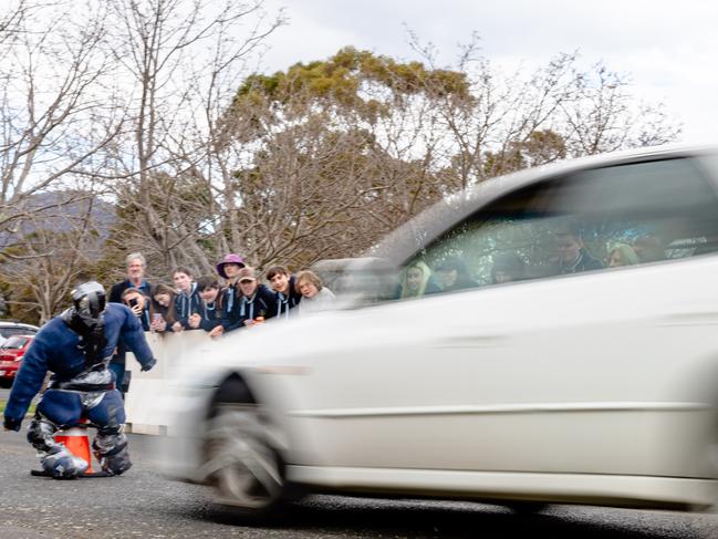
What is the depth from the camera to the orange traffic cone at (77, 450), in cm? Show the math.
Opposite edges: (77, 427), (85, 474)
Real span across the view: about 34.6 cm
Apparent span = sqrt((85 - 77)^2 + (474 - 427)^2) = 48 px
Focal length: about 1210 px
Distance = focal length * real span / apparent span = 1210 * 34.6 / 48 = 872.2 cm
